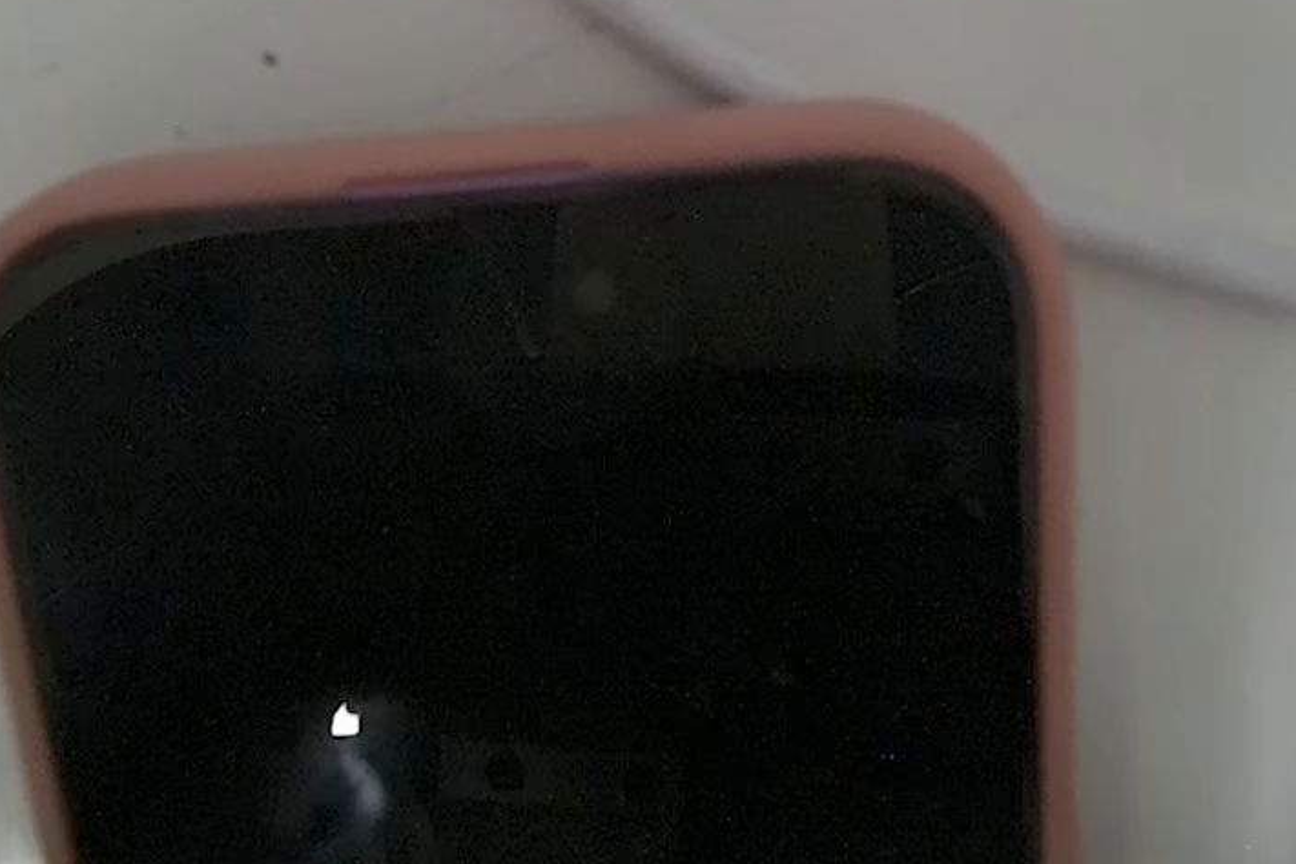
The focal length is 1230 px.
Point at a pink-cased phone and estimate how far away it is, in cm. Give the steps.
Pixel: (520, 666)
Opposite edges: (20, 751), (1075, 737)
Size in pixels = sqrt((1075 - 20)**2 + (751 - 737)**2) = 1055 px
True size ~ 7.5 cm
Depth = focal length * true size / size in pixels = 1230 * 7.5 / 1055 = 8.7 cm
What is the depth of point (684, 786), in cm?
8.7
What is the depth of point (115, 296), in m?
0.081
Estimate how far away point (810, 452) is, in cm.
8.0
